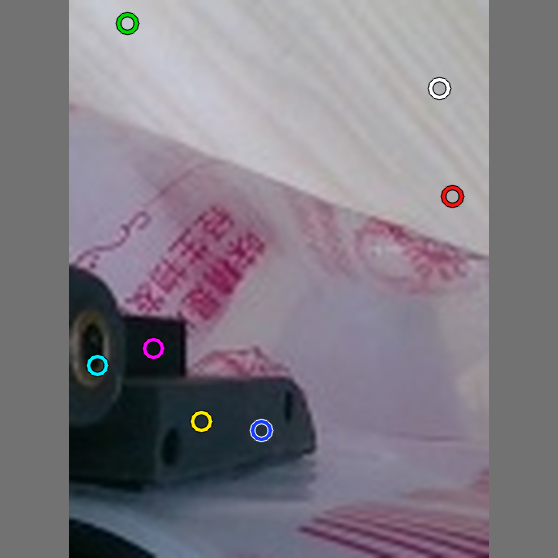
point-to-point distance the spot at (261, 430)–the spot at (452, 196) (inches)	10
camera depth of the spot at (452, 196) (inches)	13
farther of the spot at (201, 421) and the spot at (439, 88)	spot at (439, 88)
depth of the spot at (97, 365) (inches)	3
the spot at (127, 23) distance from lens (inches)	10
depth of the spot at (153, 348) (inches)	4
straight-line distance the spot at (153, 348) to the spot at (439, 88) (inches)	10
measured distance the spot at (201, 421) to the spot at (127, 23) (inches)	7
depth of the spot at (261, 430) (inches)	4
